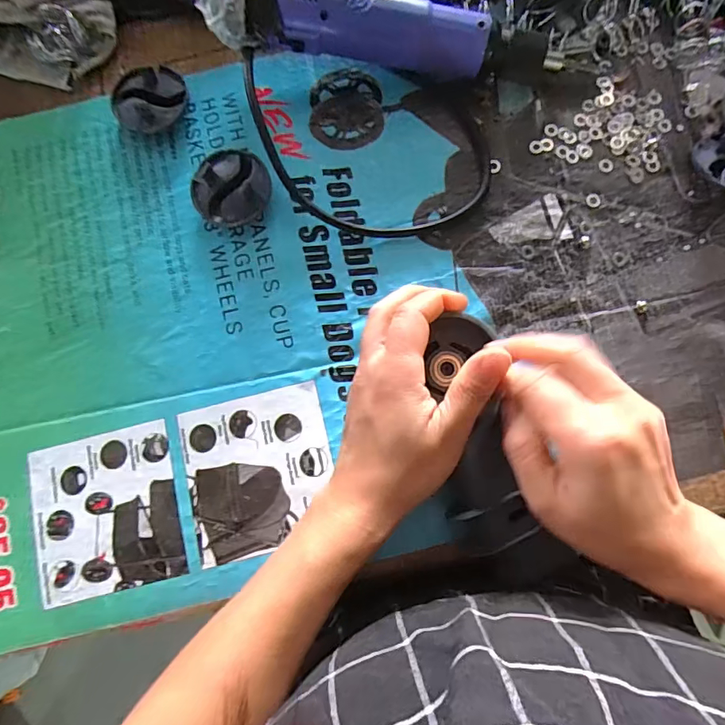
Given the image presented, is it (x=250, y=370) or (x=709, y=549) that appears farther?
(x=250, y=370)

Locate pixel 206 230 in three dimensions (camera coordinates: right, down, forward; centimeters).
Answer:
(-11.6, -9.7, 33.8)

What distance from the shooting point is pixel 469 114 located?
13.53 inches

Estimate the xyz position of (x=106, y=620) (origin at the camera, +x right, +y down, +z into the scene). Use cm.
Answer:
(-16.8, 16.9, 29.9)

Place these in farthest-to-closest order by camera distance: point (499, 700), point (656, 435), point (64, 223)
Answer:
point (64, 223) → point (656, 435) → point (499, 700)

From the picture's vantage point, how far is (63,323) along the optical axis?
331 mm

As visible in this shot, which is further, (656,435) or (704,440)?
(704,440)

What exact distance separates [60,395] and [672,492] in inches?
15.07

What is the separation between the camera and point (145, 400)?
0.326 metres

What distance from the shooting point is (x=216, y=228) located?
1.108ft

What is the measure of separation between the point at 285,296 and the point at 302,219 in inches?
2.32

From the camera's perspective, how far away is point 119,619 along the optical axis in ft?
0.984

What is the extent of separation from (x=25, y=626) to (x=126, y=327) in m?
0.210

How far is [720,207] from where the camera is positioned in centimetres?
33.0

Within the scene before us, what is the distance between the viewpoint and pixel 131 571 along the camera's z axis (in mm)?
303

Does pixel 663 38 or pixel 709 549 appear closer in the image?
pixel 709 549

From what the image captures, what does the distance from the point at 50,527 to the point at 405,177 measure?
1.149 feet

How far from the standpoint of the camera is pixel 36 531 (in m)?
0.310

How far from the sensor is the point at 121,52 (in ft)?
1.190

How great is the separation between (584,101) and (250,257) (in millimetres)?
276

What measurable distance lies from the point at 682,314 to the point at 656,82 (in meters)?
0.179

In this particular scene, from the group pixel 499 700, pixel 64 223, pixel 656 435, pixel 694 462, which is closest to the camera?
pixel 499 700

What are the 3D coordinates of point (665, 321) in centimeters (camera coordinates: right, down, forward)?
(21.5, -2.9, 32.3)
